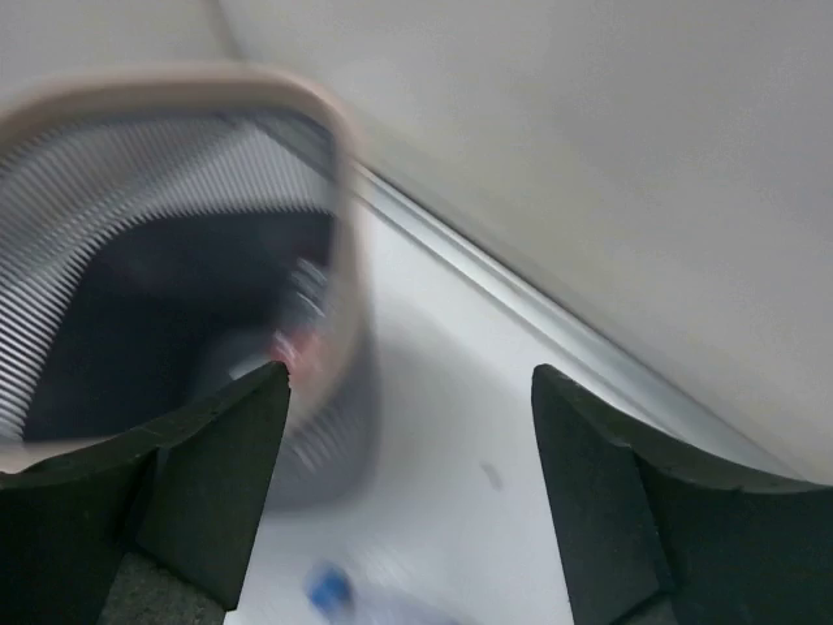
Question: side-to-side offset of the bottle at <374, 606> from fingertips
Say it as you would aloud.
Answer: left forty-one millimetres

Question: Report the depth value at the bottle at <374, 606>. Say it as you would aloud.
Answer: four hundred thirty-seven millimetres

